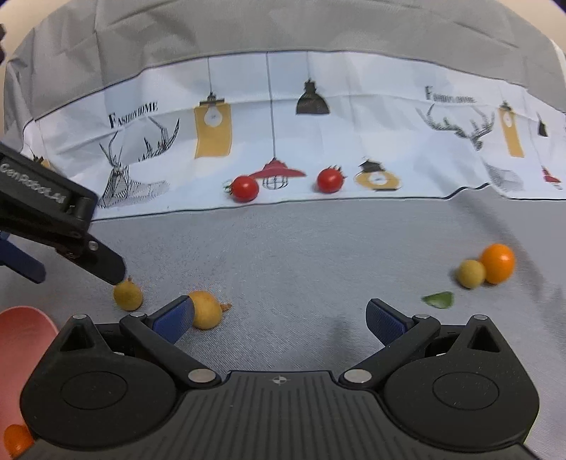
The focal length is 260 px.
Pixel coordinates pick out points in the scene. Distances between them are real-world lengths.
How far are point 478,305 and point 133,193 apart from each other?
44.3 centimetres

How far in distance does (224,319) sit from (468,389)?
177 millimetres

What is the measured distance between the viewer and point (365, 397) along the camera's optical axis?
49 millimetres

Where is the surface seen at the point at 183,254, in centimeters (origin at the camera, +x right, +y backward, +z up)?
(-9.6, -25.0, -1.7)

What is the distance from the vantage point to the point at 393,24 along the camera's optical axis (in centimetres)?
34.9

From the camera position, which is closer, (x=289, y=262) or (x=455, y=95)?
(x=289, y=262)

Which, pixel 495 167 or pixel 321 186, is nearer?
pixel 321 186

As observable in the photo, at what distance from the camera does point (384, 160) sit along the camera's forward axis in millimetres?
366

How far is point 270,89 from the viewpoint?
0.397 m

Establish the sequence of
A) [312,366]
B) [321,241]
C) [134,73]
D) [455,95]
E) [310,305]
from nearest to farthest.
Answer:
[312,366], [310,305], [321,241], [134,73], [455,95]

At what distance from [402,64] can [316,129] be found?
0.231 meters

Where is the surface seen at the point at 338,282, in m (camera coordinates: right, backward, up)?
(0.047, -0.214, -0.038)

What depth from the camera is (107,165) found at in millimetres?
408

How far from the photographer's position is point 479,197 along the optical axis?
0.876ft

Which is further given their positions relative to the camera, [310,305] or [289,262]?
[289,262]

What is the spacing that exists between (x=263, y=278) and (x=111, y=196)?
0.289 metres

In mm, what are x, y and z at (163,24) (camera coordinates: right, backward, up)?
(-200, -309, 364)

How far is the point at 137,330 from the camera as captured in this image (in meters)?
0.075

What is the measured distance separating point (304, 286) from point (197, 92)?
1.182 feet

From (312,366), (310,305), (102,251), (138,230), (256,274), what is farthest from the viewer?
(138,230)

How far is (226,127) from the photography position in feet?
1.339

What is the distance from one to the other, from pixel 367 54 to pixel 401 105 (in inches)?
4.51

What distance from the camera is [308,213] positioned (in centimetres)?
28.5
